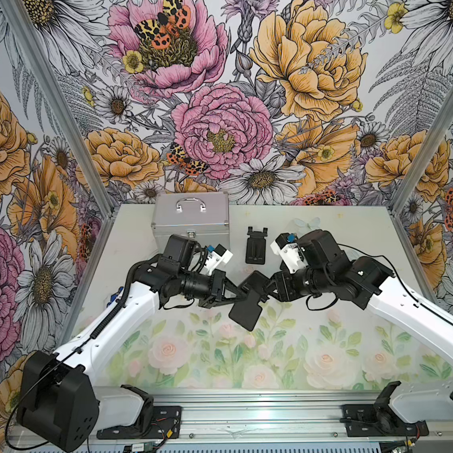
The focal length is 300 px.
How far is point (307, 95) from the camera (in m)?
0.93
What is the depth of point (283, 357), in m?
0.86
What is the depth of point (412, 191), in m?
1.18
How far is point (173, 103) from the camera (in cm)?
94.3
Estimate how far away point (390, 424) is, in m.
0.66
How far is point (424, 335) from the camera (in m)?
0.47
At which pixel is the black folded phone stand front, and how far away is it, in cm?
(256, 245), 102.9 cm
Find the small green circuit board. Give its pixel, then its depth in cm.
(146, 450), 71.5 cm
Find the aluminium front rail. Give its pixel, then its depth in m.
(225, 421), 0.771 m
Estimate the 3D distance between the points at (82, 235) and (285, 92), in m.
0.85
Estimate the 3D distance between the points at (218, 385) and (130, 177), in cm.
80.3
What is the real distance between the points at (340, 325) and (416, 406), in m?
0.35
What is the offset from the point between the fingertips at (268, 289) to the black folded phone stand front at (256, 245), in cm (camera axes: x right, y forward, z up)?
-1.6, 28.6, 9.9
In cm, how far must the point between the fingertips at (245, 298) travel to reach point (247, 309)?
2.9
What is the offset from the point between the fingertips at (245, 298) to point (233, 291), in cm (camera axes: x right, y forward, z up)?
-2.9, -0.7, 1.8
